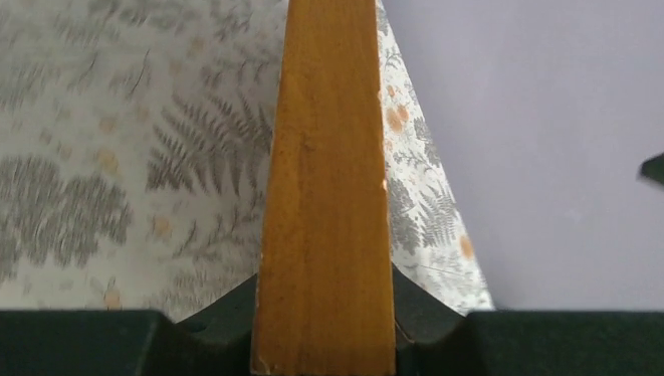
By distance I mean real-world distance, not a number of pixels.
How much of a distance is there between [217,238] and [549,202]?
1.874 ft

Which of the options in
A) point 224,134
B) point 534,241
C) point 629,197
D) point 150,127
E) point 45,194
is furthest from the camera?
point 534,241

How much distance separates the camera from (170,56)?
0.37 m

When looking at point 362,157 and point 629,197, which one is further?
point 629,197

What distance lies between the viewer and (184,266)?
0.32 meters

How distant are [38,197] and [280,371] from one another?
260 millimetres

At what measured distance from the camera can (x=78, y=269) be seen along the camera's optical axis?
0.26 metres

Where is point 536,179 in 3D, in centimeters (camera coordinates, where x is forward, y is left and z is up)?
(70.5, -33.8, 1.4)

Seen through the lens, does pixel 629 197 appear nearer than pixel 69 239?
No

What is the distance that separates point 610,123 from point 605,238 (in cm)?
17.9

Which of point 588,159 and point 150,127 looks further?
point 588,159

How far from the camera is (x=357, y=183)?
79 millimetres

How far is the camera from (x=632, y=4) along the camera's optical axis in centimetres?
59.5

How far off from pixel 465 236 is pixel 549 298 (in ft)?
0.61

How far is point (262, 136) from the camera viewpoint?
421 mm

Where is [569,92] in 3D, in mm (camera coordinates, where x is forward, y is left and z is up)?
(657, -366, 146)

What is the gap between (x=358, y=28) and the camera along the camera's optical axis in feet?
0.33

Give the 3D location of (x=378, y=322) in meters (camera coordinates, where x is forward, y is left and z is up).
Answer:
(0.067, -0.007, -0.021)

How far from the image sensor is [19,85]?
271 mm

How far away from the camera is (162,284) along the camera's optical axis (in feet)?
0.99

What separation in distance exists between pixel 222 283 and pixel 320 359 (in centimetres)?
28.9

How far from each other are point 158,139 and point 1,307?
15.1 cm

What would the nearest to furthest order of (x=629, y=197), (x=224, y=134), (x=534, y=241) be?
(x=224, y=134)
(x=629, y=197)
(x=534, y=241)
